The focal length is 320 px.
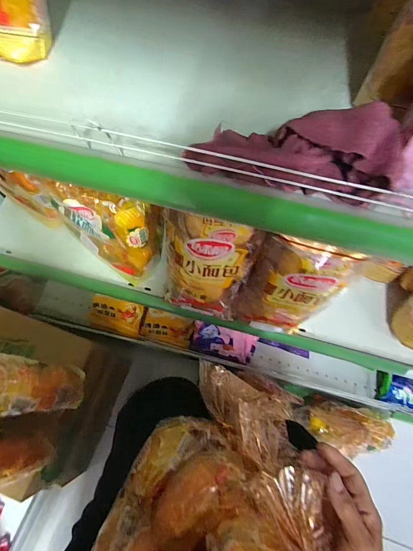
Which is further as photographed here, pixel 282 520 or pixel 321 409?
pixel 321 409

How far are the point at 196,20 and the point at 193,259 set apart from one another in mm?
313

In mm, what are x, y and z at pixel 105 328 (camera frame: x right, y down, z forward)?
(-246, 126, 761)

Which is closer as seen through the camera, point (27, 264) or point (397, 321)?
point (397, 321)

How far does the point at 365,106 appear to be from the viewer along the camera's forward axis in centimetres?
23.2

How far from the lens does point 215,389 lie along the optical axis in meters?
0.467

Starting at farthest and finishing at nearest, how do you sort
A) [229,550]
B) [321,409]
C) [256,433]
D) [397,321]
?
[321,409]
[397,321]
[256,433]
[229,550]

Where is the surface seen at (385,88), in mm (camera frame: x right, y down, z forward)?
(155, -163, 272)

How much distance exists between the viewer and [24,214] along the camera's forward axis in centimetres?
58.0

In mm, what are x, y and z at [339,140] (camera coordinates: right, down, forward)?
(97, -99, 230)

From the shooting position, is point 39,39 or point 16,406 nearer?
point 39,39

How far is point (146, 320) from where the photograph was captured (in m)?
0.753

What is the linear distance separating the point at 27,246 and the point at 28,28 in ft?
1.204

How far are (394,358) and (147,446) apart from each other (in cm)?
40.9

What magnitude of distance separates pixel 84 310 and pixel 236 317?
1.674 ft

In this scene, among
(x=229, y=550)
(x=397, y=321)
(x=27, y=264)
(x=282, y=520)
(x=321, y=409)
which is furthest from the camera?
(x=321, y=409)

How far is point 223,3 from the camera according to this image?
16.18 inches

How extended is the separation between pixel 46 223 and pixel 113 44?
1.132ft

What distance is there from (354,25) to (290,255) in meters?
0.262

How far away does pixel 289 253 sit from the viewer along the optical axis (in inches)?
12.99

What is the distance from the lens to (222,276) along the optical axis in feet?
1.262

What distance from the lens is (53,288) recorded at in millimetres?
802

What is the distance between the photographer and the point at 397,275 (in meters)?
0.517
